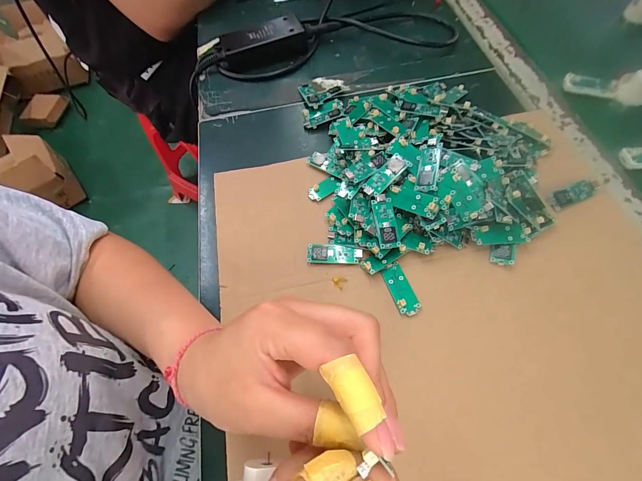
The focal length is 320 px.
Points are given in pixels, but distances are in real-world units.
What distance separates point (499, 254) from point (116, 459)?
326 millimetres

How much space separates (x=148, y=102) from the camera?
0.707m

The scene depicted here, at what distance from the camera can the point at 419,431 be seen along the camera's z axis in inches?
9.03

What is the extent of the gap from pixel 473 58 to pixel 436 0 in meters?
0.141

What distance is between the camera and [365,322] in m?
0.147

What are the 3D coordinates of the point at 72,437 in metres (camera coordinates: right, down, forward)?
(-0.134, 0.106, 0.169)

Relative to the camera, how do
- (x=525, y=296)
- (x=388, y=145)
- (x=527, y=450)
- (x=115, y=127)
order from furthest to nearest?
(x=115, y=127), (x=388, y=145), (x=525, y=296), (x=527, y=450)

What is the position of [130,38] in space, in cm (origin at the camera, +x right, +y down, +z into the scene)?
(-36.4, -38.4, 60.1)

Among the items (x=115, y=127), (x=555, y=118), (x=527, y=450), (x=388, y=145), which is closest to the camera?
(x=527, y=450)

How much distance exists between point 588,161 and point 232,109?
41.6 centimetres

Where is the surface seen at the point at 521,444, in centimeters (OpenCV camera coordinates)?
(14.3, 14.5, 22.5)

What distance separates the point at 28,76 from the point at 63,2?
1.183 meters

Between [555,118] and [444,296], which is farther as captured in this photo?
[555,118]

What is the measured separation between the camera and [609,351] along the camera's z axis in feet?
0.831

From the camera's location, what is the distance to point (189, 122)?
2.369ft

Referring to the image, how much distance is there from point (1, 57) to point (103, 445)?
1.819 m

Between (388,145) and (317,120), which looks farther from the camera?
(317,120)

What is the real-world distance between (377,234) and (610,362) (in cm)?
20.9

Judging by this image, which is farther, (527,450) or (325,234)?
(325,234)

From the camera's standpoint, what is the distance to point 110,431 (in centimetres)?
19.0

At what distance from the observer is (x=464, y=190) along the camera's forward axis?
27.8 cm

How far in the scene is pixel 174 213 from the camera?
1.218 metres

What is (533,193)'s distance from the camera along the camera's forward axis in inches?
11.62
